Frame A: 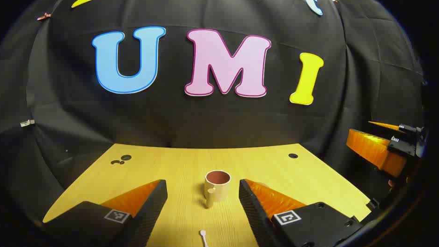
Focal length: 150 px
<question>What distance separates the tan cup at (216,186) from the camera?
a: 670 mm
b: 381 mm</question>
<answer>b</answer>
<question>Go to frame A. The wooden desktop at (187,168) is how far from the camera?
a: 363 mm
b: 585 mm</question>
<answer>b</answer>
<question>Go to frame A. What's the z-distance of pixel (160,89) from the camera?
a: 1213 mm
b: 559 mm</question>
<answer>b</answer>
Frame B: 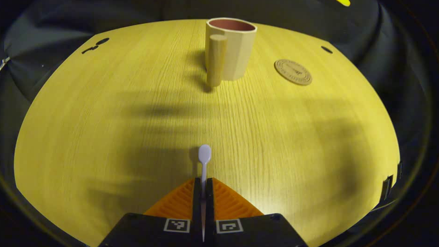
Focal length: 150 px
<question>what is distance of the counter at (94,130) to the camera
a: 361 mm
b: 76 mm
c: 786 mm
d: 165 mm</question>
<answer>d</answer>
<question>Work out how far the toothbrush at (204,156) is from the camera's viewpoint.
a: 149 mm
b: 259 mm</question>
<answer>a</answer>
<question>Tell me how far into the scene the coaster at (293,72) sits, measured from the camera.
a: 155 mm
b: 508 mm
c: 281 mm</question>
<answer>c</answer>
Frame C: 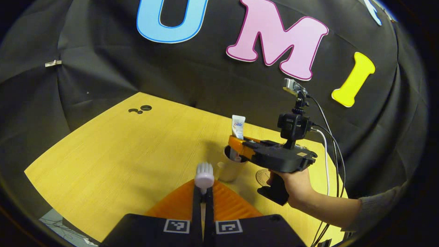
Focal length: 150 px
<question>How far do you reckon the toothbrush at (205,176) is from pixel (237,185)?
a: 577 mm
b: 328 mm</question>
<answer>b</answer>
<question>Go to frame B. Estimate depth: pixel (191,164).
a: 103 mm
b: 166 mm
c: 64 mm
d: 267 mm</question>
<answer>b</answer>
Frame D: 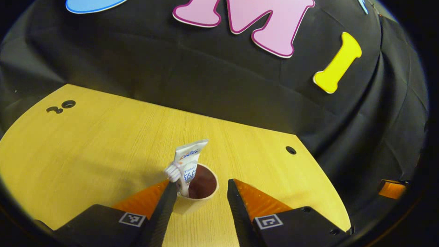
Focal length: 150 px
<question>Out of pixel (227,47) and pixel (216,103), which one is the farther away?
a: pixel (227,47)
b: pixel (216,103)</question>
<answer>b</answer>
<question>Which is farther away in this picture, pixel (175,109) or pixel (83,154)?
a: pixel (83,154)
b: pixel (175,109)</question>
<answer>b</answer>
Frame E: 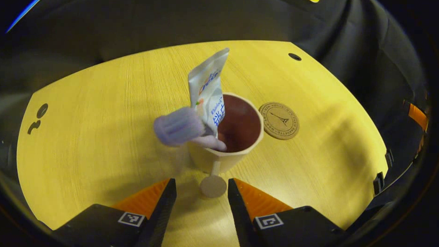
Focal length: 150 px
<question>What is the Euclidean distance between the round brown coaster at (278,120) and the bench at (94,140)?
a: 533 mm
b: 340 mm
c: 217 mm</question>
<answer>b</answer>
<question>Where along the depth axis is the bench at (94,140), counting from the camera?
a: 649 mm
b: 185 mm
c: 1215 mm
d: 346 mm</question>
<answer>b</answer>
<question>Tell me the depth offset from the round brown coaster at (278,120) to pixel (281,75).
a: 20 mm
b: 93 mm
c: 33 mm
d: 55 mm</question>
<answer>b</answer>
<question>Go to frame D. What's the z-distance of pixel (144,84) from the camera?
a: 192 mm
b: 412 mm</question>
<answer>b</answer>
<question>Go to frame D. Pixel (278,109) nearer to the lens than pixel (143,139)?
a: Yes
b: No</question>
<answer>b</answer>
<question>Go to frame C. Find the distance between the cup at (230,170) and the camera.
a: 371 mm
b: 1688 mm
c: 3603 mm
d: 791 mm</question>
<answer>a</answer>
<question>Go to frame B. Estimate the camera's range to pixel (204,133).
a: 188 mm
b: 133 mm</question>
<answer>a</answer>
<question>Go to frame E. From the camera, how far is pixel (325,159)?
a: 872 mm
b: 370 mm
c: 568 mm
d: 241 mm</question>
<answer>d</answer>
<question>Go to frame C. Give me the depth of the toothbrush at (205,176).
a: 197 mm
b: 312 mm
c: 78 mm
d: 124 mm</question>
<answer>d</answer>
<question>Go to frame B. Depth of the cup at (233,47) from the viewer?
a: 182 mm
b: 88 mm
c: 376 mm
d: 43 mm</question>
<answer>a</answer>
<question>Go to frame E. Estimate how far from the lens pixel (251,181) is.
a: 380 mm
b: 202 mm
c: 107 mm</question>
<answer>b</answer>
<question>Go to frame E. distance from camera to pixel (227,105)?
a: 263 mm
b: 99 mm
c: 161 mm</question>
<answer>c</answer>
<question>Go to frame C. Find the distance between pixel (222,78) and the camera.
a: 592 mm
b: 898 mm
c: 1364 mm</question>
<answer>a</answer>
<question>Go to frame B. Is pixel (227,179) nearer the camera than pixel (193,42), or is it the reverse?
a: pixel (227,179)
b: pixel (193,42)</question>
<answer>a</answer>
